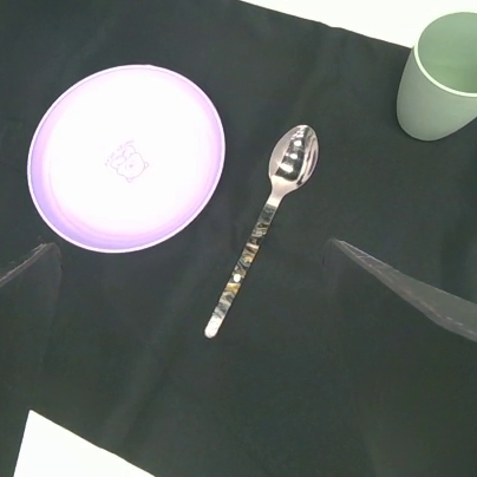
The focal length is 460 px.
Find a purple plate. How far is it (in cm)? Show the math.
Position in the image: (126, 157)
Edge pixels: (54, 230), (197, 87)
Span in the image = sqrt((197 - 54)**2 + (230 - 87)**2) = 202 px
Actual span ~ 19.7 cm
Distance from the camera = focal length * actual span / span in the image = 460 * 19.7 / 202 = 44.9 cm
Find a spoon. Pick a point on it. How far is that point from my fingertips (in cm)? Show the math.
Where the fingertips would meet: at (190, 253), depth ~ 14.9 cm
Spoon: at (294, 157), depth ~ 42.4 cm
Forward = object depth - fingertip depth = 42.4 - 14.9 = 27.5 cm
Right of the fingertips ~ 9.3 cm
Down from the fingertips ~ -5.6 cm
Distance = sqrt(forward**2 + right**2 + down**2) = sqrt(27.5**2 + 9.3**2 + (-5.6)**2) = 29.6 cm
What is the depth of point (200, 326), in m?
0.41
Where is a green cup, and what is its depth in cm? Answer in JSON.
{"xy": [465, 58], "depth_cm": 38.6}
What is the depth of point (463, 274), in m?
0.39
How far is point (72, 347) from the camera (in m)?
0.42
